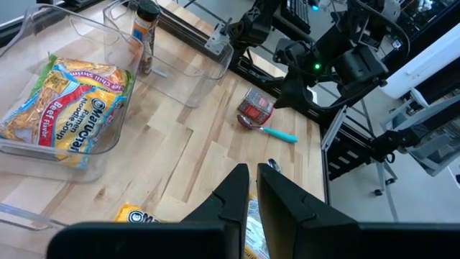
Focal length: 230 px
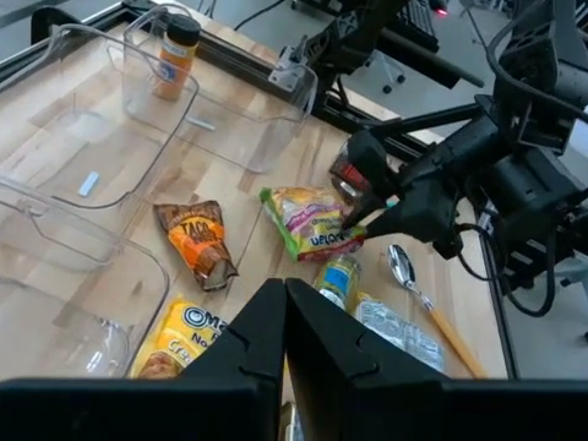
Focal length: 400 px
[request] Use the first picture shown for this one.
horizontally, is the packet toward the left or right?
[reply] left
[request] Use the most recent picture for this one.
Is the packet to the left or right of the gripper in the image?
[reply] left
